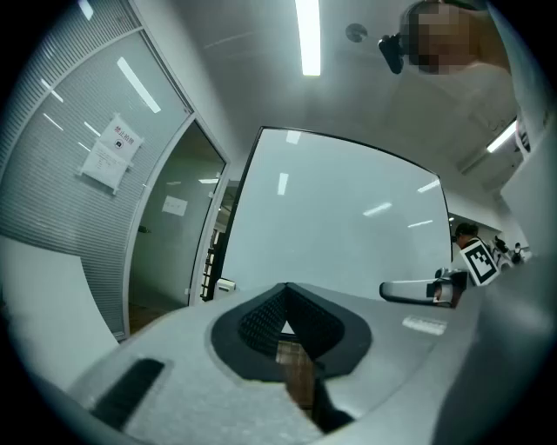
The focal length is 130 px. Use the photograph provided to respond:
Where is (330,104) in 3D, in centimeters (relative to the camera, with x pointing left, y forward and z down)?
(-69.9, 141.2, -164.6)

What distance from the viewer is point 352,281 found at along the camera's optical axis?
41.3 cm

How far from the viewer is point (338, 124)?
5.321 ft

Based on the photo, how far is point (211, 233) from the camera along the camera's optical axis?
1.738m

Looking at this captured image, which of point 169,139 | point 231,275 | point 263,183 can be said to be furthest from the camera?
point 169,139

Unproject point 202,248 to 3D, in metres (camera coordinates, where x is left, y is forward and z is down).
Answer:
(1.060, 1.613, 0.362)

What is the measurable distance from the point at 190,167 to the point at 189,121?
20.62 inches

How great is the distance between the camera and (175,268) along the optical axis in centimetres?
133.3

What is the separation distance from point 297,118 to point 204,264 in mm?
2511

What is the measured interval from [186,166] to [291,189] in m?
1.453

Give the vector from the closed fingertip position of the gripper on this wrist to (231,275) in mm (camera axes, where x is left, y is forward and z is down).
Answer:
(180, 312, 137)

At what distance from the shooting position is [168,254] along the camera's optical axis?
124.0cm

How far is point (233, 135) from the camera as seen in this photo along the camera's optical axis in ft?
5.897

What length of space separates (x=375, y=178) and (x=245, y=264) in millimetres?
653

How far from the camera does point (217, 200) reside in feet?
5.914

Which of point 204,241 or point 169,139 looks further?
point 204,241

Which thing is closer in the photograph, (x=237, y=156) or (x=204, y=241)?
(x=204, y=241)

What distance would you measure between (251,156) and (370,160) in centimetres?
55.9

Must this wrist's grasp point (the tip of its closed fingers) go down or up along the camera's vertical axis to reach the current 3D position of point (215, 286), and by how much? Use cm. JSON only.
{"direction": "down", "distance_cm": 14.3}

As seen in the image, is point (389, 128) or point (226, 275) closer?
point (226, 275)

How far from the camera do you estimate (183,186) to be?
4.266 feet

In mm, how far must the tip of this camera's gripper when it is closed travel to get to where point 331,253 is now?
375

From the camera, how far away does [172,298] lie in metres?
1.271

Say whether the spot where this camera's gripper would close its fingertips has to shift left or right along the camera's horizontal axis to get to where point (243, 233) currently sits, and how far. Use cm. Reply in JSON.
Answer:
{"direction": "left", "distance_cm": 14.1}

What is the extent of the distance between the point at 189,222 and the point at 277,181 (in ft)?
5.023

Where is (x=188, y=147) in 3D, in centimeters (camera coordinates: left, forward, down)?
(103.5, 118.4, -84.0)

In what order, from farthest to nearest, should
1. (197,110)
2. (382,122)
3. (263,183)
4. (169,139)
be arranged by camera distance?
(382,122) → (197,110) → (169,139) → (263,183)
